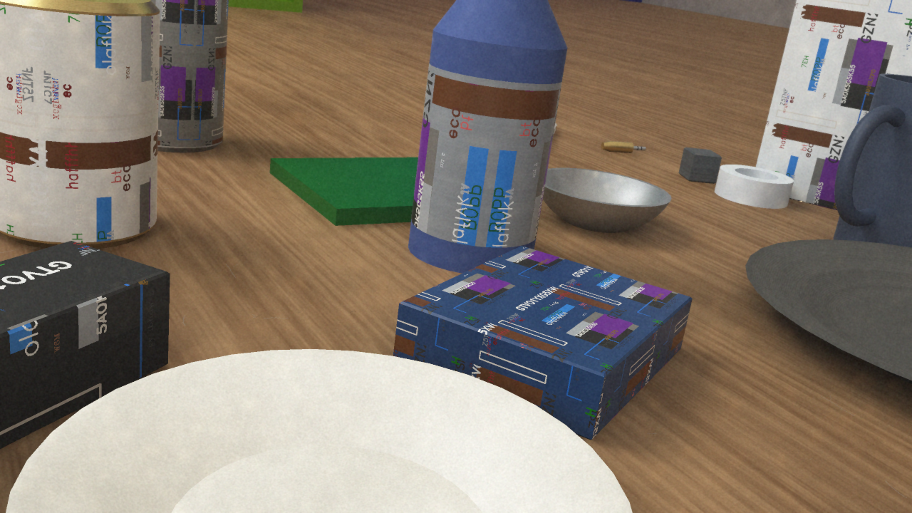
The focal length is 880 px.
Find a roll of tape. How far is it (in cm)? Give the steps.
Location: (752, 187)
Endpoints: (717, 178), (789, 194)
Apparent span = √((789 - 717)² + (194 - 178)²) = 74 px
Physical span ≈ 5.3 cm
Depth = focal length · physical span / apparent span = 880 · 5.3 / 74 = 63.0 cm
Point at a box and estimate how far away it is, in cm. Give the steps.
Location: (547, 333)
Endpoints: (409, 298), (656, 373)
Apparent span = √((656 - 409)² + (373 - 298)²) = 258 px
Physical span ≈ 10.1 cm
Depth = focal length · physical span / apparent span = 880 · 10.1 / 258 = 34.4 cm
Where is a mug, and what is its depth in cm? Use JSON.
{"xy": [878, 169], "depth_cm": 54.2}
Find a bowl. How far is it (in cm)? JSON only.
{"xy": [603, 192], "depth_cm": 58.0}
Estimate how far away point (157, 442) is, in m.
0.245
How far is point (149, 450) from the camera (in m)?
0.241
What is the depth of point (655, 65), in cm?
157.6
